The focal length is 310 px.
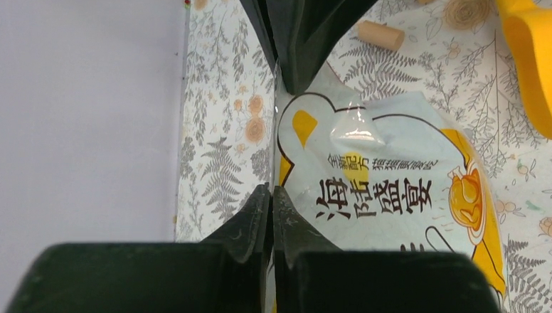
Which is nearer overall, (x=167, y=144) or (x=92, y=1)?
(x=92, y=1)

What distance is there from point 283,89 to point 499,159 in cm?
28.3

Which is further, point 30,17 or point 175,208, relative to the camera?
point 175,208

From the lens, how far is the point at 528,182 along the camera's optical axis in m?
0.30

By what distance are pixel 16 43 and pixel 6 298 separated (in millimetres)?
339

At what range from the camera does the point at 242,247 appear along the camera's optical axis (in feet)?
0.25

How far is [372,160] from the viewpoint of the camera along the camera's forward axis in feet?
0.65

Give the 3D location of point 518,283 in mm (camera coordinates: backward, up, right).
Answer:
(-300, -125, 240)

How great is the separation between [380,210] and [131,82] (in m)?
0.50

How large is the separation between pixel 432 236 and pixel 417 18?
0.27 metres

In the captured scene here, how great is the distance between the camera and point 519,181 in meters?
0.30

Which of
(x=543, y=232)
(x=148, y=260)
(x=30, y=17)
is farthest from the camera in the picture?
(x=30, y=17)

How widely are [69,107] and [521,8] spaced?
568mm

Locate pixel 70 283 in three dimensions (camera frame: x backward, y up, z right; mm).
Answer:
(-31, -13, -21)

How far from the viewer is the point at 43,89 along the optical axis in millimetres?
428

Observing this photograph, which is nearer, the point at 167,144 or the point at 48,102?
the point at 48,102

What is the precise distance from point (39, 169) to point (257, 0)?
18.50 inches

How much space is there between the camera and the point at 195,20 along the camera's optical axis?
58.7cm

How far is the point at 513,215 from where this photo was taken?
304 mm

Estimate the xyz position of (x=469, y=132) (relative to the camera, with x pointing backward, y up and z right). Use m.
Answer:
(-0.328, 0.026, 0.209)

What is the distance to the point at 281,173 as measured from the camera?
15.5 centimetres

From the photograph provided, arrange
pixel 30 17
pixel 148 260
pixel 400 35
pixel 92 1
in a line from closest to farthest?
pixel 148 260
pixel 400 35
pixel 30 17
pixel 92 1

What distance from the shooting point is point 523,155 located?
0.989 ft
